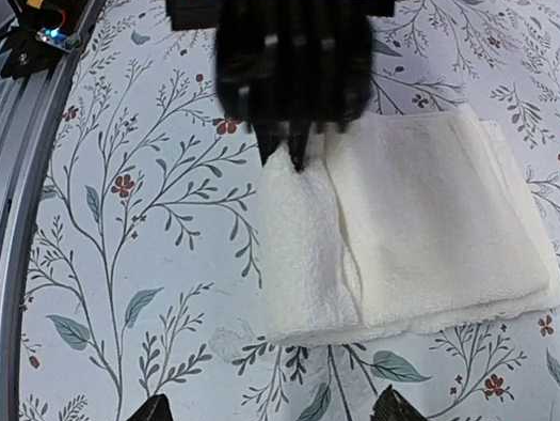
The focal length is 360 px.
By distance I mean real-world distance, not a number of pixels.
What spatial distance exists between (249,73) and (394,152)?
0.16m

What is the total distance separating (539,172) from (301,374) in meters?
0.20

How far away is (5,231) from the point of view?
0.657 feet

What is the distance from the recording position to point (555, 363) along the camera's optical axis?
0.15m

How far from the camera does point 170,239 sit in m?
0.20

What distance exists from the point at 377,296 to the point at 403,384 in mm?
50

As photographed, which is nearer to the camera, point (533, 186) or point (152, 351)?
point (152, 351)

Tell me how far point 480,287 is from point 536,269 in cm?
3.7

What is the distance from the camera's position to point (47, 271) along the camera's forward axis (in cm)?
18.8

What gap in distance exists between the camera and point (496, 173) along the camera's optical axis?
20.5 cm

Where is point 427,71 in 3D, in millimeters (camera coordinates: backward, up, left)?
(-248, 106, -112)

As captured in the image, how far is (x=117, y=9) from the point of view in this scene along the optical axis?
306 millimetres

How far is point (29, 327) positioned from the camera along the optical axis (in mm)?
173

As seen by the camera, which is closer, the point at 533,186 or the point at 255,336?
the point at 255,336

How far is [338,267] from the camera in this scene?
164mm

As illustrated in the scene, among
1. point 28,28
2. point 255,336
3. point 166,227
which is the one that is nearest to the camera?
point 255,336

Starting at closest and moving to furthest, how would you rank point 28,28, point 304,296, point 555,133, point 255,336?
point 304,296 < point 255,336 < point 555,133 < point 28,28

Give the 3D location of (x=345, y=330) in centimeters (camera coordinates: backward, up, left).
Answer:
(-15.4, -5.3, -2.9)

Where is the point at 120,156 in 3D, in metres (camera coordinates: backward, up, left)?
(-0.222, 0.036, 0.105)

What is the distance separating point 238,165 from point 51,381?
0.17 meters

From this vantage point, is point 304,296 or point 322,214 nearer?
point 304,296

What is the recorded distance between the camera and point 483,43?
0.873ft
